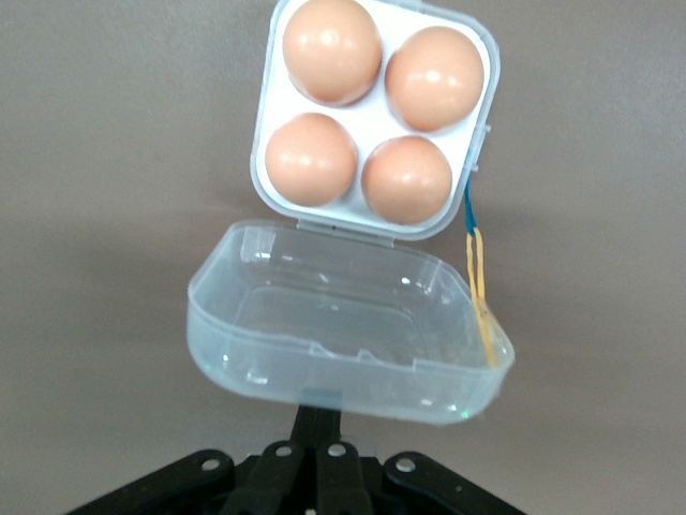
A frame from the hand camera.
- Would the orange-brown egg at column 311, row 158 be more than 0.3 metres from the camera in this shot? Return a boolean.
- false
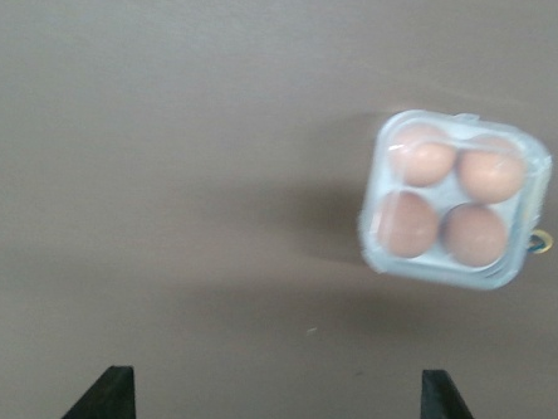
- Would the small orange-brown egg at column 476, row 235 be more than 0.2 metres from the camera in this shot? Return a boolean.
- true
